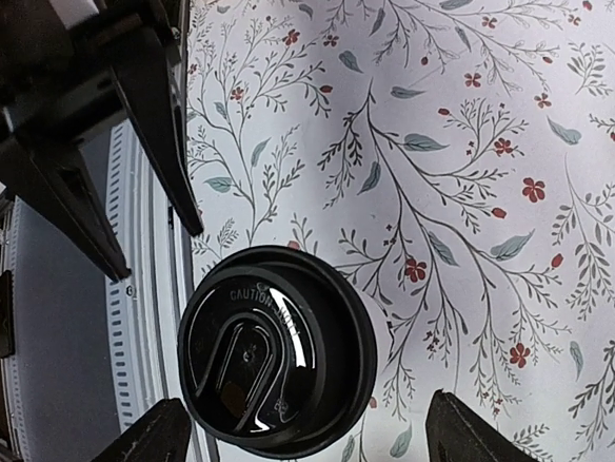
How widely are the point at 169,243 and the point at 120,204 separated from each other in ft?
0.342

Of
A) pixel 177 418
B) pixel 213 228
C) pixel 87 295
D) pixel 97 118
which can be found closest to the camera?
pixel 177 418

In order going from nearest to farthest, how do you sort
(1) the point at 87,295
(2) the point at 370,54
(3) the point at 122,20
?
(3) the point at 122,20 → (2) the point at 370,54 → (1) the point at 87,295

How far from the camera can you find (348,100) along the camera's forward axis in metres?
0.273

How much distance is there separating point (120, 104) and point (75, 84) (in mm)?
40

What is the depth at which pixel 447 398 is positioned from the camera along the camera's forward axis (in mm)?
84

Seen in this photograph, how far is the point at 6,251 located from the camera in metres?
0.548

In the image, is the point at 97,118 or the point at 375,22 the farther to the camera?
the point at 375,22

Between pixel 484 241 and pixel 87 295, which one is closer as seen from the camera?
pixel 484 241

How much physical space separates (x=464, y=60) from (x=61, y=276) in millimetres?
529

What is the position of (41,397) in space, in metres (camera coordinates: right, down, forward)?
(-0.402, 0.252, 0.400)

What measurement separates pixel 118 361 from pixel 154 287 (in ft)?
0.325

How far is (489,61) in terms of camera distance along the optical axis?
0.747 ft

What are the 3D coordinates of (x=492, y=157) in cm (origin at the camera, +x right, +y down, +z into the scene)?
(12.4, -4.9, 21.6)

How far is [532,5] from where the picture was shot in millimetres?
217

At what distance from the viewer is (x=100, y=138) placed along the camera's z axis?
0.432 meters

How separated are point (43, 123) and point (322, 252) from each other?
0.194 m

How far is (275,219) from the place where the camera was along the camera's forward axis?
27.9cm

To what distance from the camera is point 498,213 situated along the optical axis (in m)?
0.208

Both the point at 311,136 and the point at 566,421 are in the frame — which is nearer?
the point at 566,421

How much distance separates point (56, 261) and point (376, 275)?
0.449 meters

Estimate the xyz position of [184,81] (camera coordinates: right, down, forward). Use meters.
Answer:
(-0.140, -0.172, 0.373)

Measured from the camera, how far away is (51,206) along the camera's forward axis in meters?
0.118
